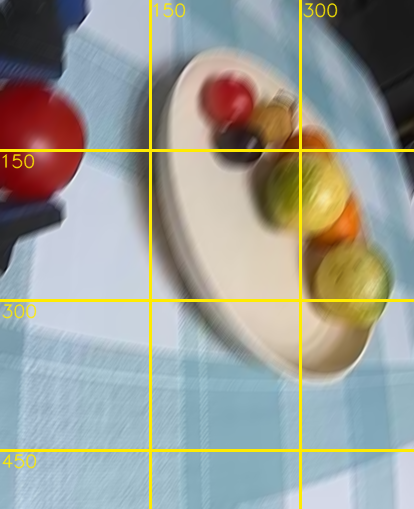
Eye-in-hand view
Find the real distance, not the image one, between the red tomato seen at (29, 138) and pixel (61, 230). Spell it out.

Seventy-seven millimetres

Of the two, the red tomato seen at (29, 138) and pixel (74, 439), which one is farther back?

Pixel (74, 439)

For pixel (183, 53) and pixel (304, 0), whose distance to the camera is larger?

Pixel (304, 0)

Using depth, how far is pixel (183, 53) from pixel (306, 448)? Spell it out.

Two hundred fifty-two millimetres

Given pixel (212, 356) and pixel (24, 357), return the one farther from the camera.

Pixel (212, 356)

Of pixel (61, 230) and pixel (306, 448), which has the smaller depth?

Pixel (61, 230)

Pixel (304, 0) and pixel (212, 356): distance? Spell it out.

Two thousand three hundred eighty-one millimetres

